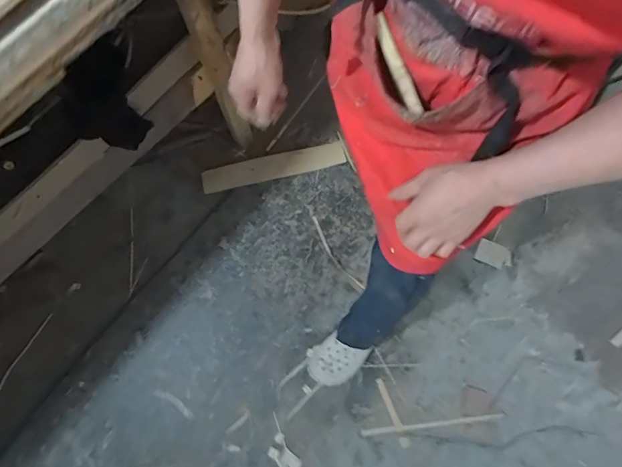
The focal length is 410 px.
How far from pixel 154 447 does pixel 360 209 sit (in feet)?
2.763

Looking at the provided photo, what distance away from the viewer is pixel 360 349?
103.5cm

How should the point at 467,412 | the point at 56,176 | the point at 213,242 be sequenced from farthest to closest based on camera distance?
the point at 213,242 > the point at 467,412 > the point at 56,176

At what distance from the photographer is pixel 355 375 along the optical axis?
108.6 cm

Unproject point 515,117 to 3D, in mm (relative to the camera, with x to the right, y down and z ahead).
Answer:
(217, -123, 434)

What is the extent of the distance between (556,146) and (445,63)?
139 mm

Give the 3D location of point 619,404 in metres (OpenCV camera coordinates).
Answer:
(0.747, 0.414, 0.990)

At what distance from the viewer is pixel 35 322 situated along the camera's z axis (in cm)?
112.5

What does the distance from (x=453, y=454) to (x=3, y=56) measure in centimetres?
115.9

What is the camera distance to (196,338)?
1.121 m

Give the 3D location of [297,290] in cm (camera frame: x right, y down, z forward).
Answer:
(-3.8, 15.7, 113.9)

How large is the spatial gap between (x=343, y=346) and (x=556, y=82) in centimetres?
79.6

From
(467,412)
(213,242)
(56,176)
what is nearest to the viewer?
(56,176)

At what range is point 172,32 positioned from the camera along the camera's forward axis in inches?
36.69

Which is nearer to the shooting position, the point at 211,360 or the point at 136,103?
the point at 136,103

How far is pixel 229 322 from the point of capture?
1138 mm

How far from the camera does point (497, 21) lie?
12.81 inches

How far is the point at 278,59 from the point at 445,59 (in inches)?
9.19

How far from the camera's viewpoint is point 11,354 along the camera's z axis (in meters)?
1.107

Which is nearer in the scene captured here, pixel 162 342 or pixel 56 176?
pixel 56 176

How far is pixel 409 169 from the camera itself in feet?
1.887

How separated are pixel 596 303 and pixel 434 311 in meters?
0.423

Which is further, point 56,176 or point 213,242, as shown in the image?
point 213,242
